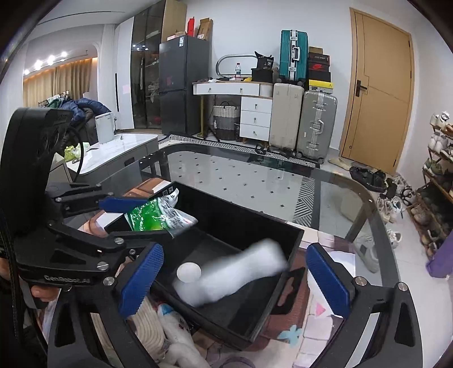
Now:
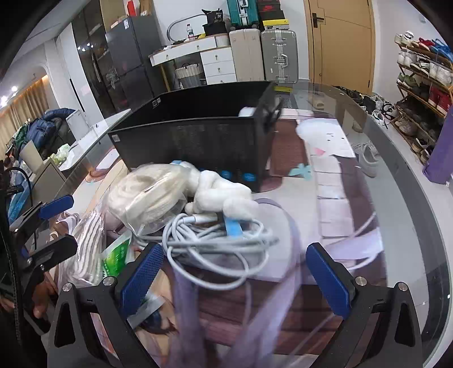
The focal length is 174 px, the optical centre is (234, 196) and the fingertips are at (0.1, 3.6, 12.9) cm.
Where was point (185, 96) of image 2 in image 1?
[205, 203]
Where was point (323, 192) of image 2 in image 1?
[300, 361]
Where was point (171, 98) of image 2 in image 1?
[189, 197]
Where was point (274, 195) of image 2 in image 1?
[253, 356]
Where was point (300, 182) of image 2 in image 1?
[284, 348]
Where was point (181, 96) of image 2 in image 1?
[200, 200]
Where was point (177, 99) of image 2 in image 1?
[197, 201]
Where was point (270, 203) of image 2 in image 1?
[245, 363]
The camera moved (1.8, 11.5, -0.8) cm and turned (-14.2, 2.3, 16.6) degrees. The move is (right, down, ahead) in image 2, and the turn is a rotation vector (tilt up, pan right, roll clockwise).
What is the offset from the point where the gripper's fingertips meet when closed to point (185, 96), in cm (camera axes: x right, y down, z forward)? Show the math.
In image 1: (205, 203)
Lens distortion: too large to triangulate
Estimated depth ≈ 21.7 cm
Right of the camera ≈ -7.2 cm
Down from the camera ≈ -14.5 cm
From the fingertips = (right, down, depth) - fingertips = (-7.2, -14.5, 21.7) - (0.1, 3.6, 12.9) = (-7.3, -18.1, 8.8) cm
Would closing now pinch that exact spot? no
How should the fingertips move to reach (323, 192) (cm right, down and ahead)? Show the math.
In image 1: (300, 361)
Lens distortion: too large to triangulate
Estimated depth ≈ 15.1 cm
Right of the camera ≈ 8.5 cm
Down from the camera ≈ -0.4 cm
From the fingertips = (right, down, depth) - fingertips = (8.5, -0.4, 15.1) - (0.1, 3.6, 12.9) = (8.4, -4.0, 2.2) cm
Would closing now pinch that exact spot? no
